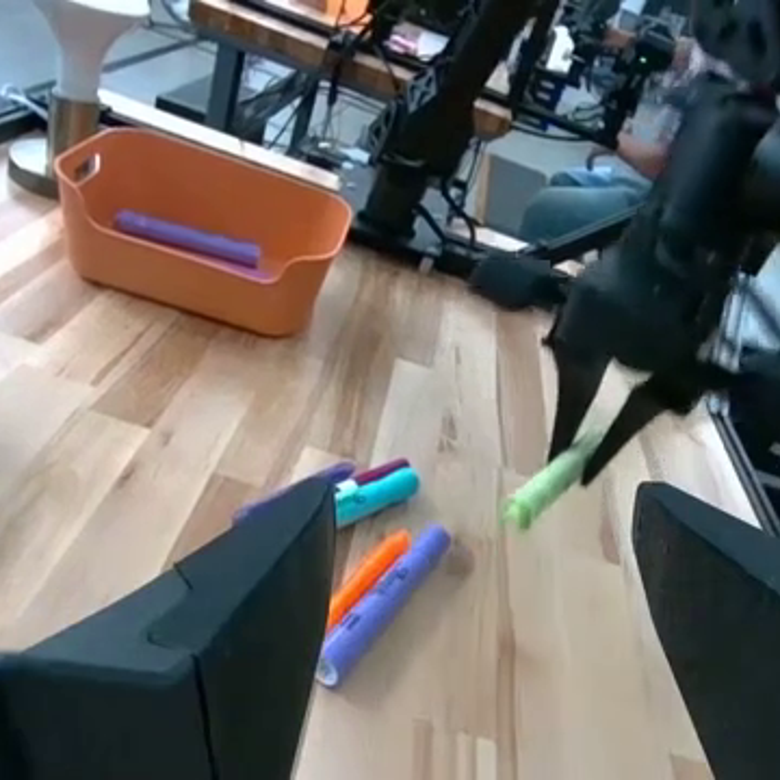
<question>Of the purple marker at (365,625) and the blue marker at (365,499), which is a longer way from the camera?</question>
<answer>the blue marker</answer>
<question>narrower than 400mm, the smooth orange bin? Answer yes or no.</question>
<answer>yes</answer>
<question>Between the purple marker at (365,625) and the smooth orange bin at (161,176), how far is it?</question>
<answer>about 437mm</answer>
<question>Give the depth of the smooth orange bin relative to the camera.</question>
<answer>about 595mm</answer>
